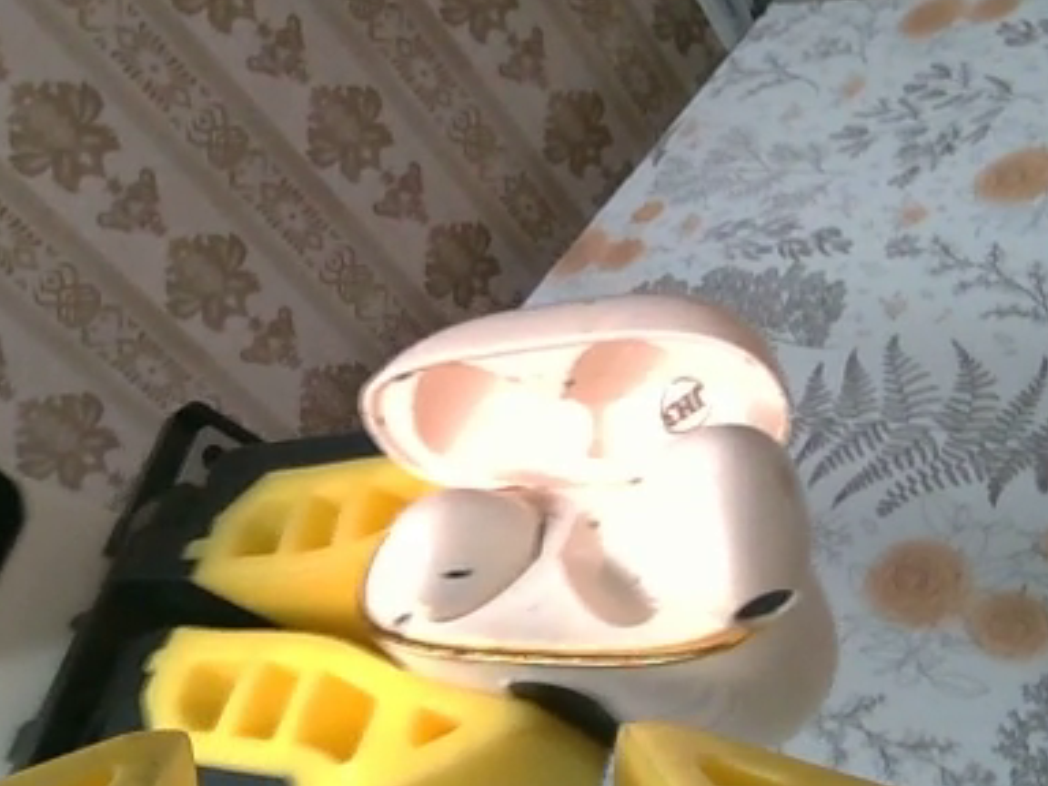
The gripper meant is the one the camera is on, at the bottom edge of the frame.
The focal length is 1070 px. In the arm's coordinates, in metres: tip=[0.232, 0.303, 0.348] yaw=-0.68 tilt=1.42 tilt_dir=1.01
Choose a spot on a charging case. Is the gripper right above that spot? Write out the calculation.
Charging case: pixel (604, 536)
Going straight down, the gripper lands: below the picture
Offset right in the picture ≈ 0.018 m
Offset up in the picture ≈ 0.032 m
Picture right, in the arm's axes = (cos(yaw), sin(yaw)) = (cos(-0.68), sin(-0.68)) = (0.778, -0.629)
Picture up, in the arm's axes = (-sin(yaw), cos(yaw)) = (0.629, 0.778)
Move = offset right · picture right + offset up · picture up = 0.018 · (0.778, -0.629) + 0.032 · (0.629, 0.778) = (0.034, 0.014) m
Target = tip + move = (0.232, 0.303) + (0.034, 0.014) = (0.266, 0.317) m
Length of the move = √(0.034² + 0.014²) = 0.037 m
Lined up (within 0.02 m)? 0.037 ≥ 0.02, so no
